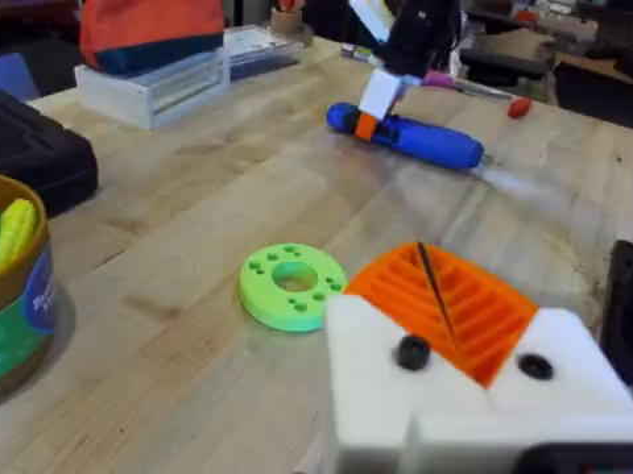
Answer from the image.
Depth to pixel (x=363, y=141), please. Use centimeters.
~64.7 cm
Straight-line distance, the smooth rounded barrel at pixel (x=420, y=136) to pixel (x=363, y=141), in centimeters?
~8.1 cm
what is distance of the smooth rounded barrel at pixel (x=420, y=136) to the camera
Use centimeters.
~59.9 cm
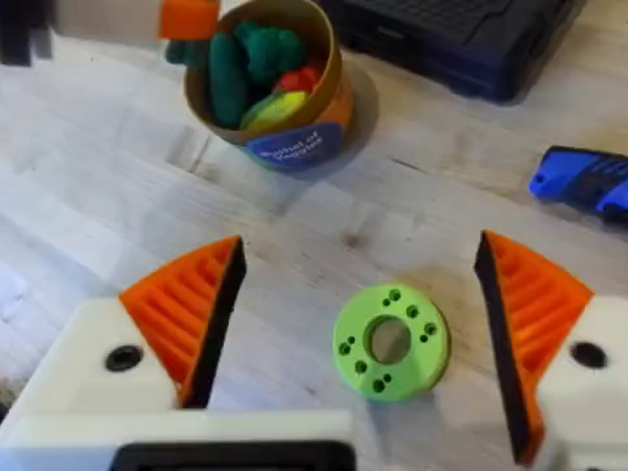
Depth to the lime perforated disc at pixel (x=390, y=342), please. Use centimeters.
~37.6 cm
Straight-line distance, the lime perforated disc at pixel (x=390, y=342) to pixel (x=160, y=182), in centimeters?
~30.5 cm
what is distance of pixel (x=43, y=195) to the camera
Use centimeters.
~58.4 cm
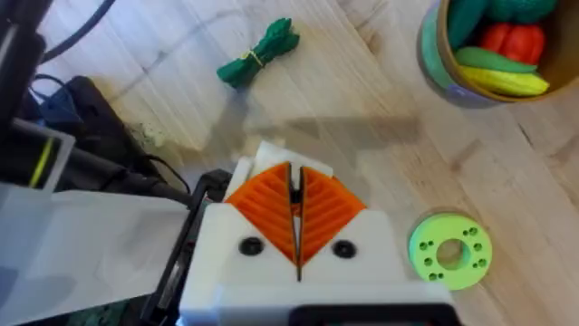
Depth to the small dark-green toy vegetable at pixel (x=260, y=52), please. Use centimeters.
~36.3 cm
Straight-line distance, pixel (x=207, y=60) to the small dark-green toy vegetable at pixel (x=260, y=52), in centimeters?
~7.0 cm
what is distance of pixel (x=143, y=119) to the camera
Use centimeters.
~40.2 cm
